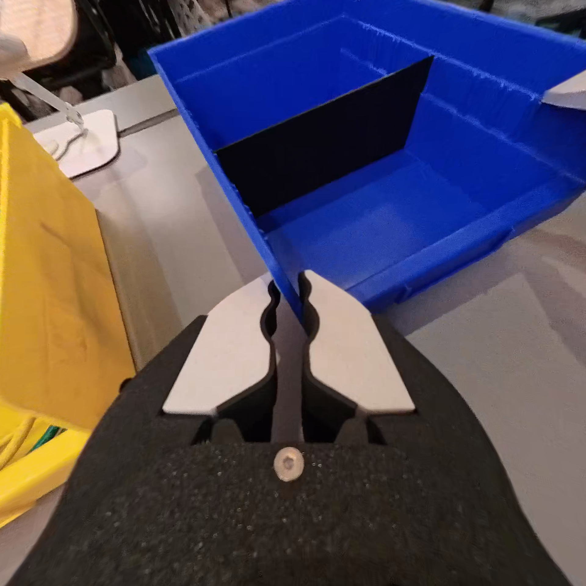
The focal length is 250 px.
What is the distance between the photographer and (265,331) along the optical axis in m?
0.088

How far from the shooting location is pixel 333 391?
0.067 m

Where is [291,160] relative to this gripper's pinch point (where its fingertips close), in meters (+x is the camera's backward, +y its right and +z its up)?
(-0.068, 0.000, 0.104)

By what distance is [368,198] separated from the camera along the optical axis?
0.779 feet

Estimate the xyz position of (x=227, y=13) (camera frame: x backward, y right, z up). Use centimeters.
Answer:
(-257.9, -68.3, 293.1)

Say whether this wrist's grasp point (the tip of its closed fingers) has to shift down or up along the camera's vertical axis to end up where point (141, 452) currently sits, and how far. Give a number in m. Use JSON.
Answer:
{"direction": "down", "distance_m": 0.045}

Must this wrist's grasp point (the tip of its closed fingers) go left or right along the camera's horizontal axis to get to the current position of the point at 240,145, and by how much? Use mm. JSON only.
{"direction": "left", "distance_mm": 38}

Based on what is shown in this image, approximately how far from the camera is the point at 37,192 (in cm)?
18.2

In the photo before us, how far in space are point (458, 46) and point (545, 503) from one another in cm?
29.8

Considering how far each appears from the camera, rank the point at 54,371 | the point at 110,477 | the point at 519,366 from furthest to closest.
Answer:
the point at 519,366, the point at 54,371, the point at 110,477

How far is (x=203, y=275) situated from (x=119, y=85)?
2.946 m

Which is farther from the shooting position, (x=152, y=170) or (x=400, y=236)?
(x=152, y=170)

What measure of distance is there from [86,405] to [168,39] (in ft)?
8.261

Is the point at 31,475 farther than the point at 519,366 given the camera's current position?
No

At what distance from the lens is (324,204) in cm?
24.2

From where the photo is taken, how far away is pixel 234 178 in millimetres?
199

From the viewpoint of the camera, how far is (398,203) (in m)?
0.230

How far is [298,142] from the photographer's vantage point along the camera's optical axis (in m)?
0.202

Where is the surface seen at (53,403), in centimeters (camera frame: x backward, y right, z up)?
(-10.9, -10.6, -4.9)

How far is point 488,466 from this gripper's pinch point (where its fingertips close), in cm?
11.1

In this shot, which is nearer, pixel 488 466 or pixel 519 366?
pixel 488 466

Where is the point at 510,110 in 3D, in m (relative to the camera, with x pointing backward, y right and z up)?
(-0.172, 0.152, 0.128)

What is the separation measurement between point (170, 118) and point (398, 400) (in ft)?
1.563

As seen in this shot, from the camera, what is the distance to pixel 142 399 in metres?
0.065

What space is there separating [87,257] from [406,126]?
31.7 centimetres

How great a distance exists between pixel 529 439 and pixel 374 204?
7.91 inches

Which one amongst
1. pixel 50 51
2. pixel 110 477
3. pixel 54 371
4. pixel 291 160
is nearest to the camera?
pixel 110 477
